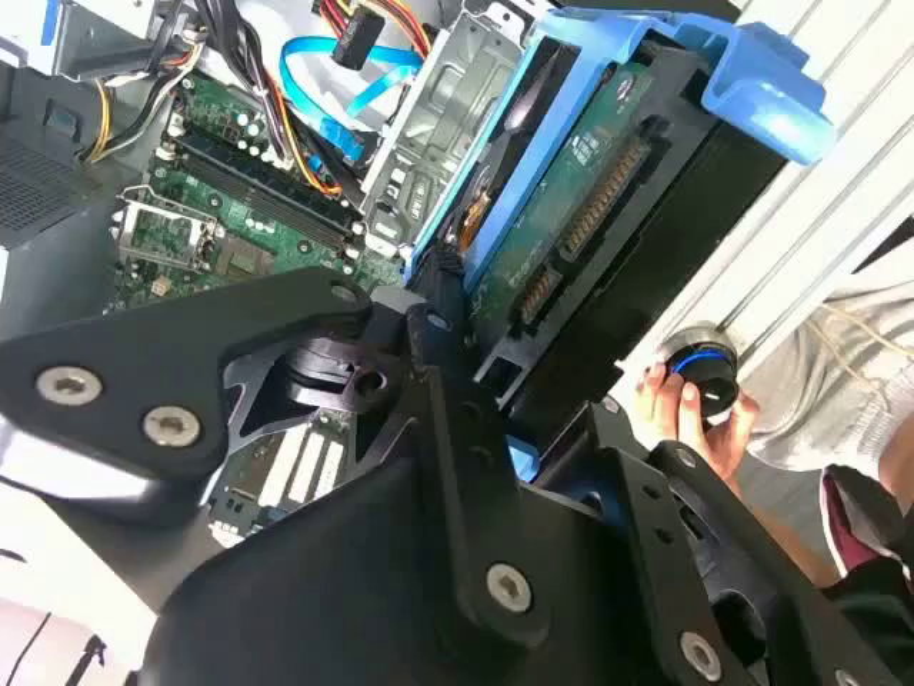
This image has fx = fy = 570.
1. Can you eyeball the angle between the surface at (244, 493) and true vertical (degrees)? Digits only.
15
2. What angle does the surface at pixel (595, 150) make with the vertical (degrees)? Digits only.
5
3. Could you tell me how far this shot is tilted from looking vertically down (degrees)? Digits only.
31
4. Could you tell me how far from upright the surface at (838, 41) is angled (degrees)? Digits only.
90
